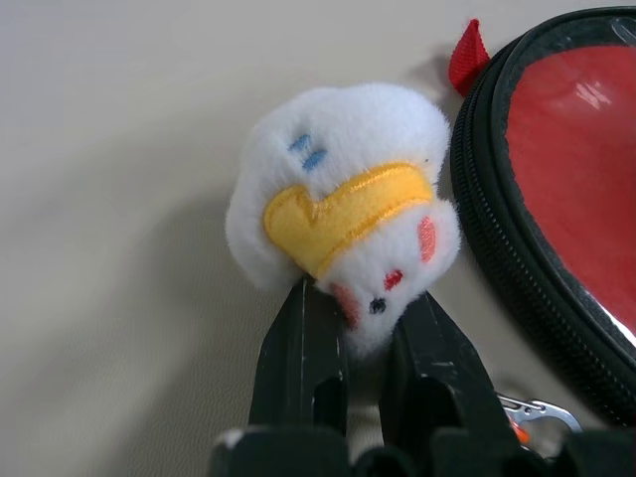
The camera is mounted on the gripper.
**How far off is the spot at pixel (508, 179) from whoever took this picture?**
approximately 0.114 m

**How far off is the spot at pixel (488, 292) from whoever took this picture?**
approximately 0.117 m

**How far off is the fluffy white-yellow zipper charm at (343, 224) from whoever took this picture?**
approximately 0.067 m

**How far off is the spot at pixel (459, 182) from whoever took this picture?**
approximately 0.123 m

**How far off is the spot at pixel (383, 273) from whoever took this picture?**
approximately 0.065 m

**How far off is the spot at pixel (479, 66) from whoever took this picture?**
approximately 0.151 m

